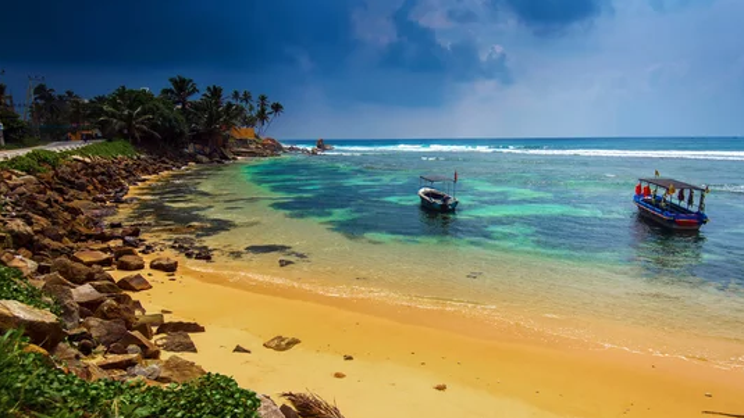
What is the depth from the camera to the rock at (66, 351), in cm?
598.4
